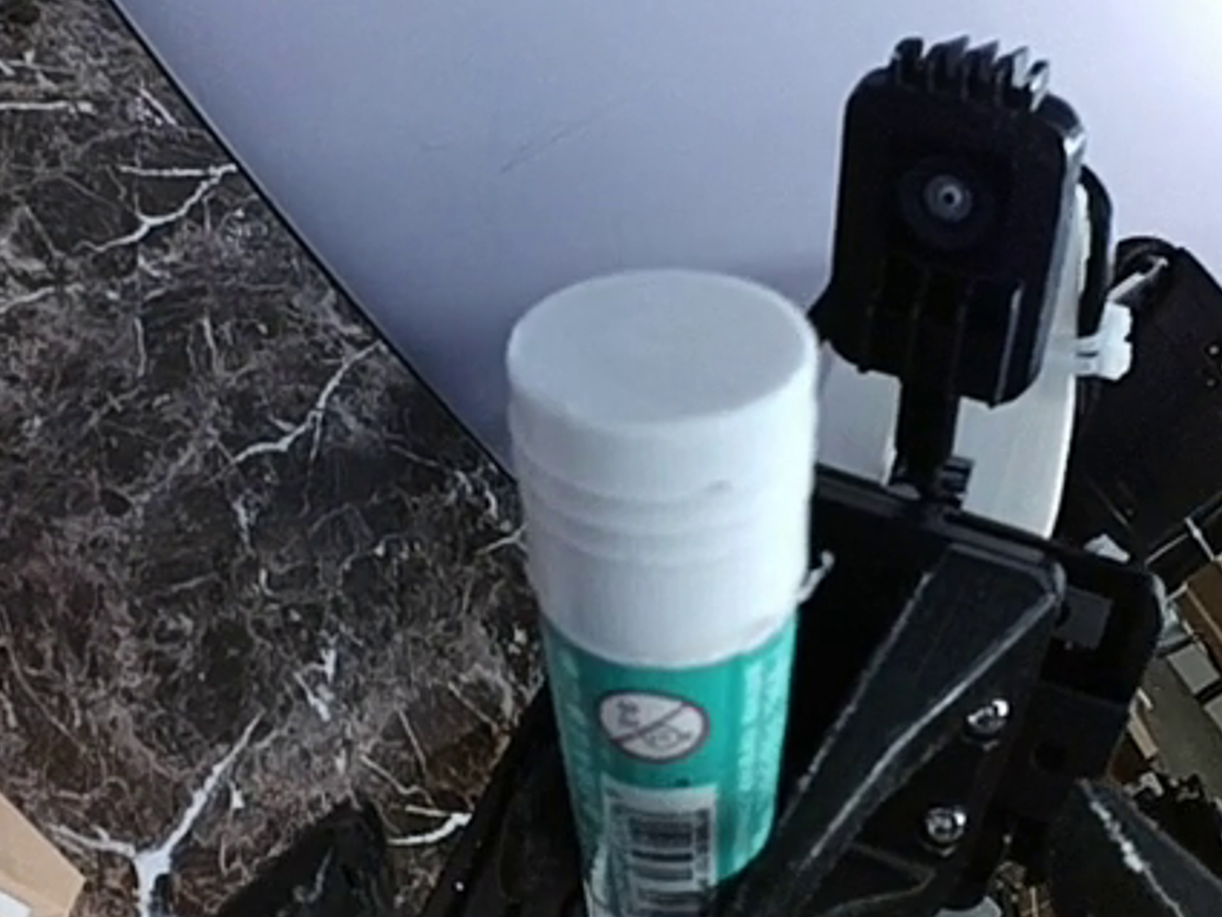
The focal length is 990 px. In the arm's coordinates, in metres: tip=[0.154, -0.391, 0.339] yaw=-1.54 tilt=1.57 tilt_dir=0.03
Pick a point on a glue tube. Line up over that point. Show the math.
Glue tube: at (659, 386)
Going straight down, the gripper lands at: (721, 851)
Offset right in the image: about -0.044 m
Offset up in the image: about -0.002 m
Image right, in the arm's axes = (cos(yaw), sin(yaw)) = (cos(-1.54), sin(-1.54)) = (0.031, -1.000)
Image up, in the arm's axes = (-sin(yaw), cos(yaw)) = (1.000, 0.031)
Move = offset right * image right + offset up * image up = -0.044 * (0.031, -1.000) + (-0.002) * (1.000, 0.031) = (-0.003, 0.044) m
Goal = tip + move = (0.154, -0.391) + (-0.003, 0.044) = (0.151, -0.347) m
Length of the move = sqrt((-0.003)^2 + 0.044^2) = 0.044 m
Lined up before moving (within 0.02 m)? 0.044 >= 0.02, so no
